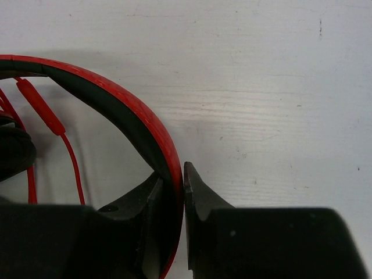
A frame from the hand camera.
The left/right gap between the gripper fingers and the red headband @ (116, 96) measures 2.6 cm to the left.
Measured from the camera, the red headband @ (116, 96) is 10.5 cm away.
